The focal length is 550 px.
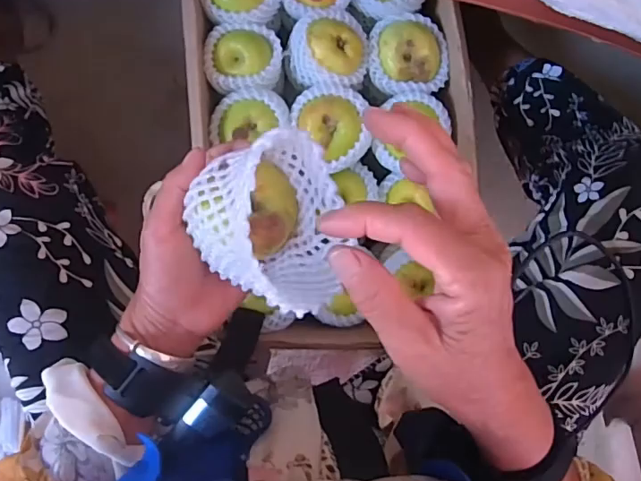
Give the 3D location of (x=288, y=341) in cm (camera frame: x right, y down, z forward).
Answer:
(-3.0, 9.7, 52.3)

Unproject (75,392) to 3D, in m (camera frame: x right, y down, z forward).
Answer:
(-0.145, 0.091, 0.297)

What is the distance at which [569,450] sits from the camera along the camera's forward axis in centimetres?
27.4

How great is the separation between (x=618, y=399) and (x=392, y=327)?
75.0cm

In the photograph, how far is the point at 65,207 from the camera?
0.46 m

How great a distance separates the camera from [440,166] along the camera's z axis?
23.7 cm

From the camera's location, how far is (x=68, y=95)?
0.77 m

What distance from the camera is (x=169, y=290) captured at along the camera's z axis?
1.012 feet

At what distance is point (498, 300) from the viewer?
0.742 feet

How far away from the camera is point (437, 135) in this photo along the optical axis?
248mm

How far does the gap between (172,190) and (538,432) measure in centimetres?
24.4

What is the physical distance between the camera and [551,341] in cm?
41.8

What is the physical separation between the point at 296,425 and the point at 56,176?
31.5 cm

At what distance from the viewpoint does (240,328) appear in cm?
50.9

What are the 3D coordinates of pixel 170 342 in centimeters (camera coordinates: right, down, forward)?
(-8.9, 6.1, 31.5)
